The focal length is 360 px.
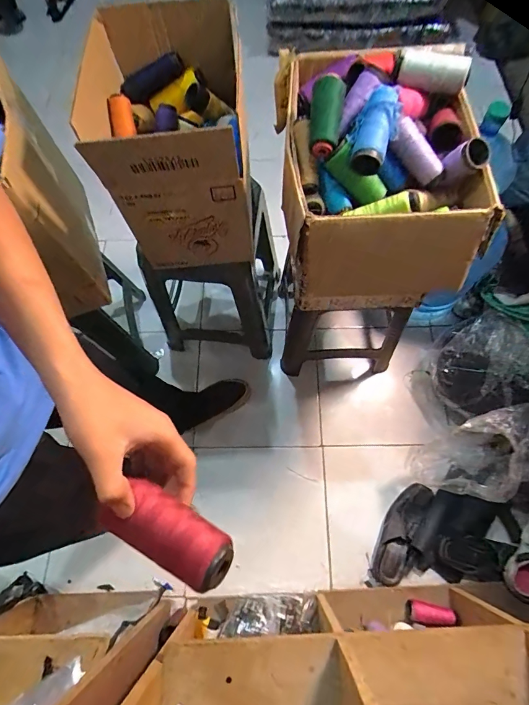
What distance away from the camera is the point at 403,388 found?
3.924 ft

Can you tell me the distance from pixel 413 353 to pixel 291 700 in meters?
0.966

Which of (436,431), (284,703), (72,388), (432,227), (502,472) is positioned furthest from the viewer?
(436,431)

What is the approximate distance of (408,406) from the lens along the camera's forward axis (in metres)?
1.173

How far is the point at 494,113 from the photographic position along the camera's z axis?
2.841 ft

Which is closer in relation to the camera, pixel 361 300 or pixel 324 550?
pixel 361 300

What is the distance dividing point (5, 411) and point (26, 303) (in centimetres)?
16.2

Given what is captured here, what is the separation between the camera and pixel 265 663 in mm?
661

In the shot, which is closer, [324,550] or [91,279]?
[91,279]

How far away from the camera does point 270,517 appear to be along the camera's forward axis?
3.663ft

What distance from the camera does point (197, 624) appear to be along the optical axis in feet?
2.985

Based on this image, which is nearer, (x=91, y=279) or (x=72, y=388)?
(x=72, y=388)

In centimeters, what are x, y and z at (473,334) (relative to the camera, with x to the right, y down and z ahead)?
(58.9, -5.2, 102.4)

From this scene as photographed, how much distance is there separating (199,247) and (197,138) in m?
0.272

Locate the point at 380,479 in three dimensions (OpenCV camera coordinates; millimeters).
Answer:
(348, 380, 1089)

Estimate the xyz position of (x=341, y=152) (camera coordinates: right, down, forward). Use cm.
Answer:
(11.3, -29.4, 53.3)

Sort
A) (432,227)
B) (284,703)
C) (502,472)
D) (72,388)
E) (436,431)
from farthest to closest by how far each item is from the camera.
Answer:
(436,431) → (502,472) → (284,703) → (432,227) → (72,388)

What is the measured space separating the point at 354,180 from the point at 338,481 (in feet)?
2.827

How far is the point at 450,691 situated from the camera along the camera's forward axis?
2.101ft

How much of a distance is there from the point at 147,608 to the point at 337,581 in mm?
514

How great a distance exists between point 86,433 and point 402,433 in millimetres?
1056

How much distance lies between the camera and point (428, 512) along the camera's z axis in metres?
1.008

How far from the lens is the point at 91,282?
71.7 cm
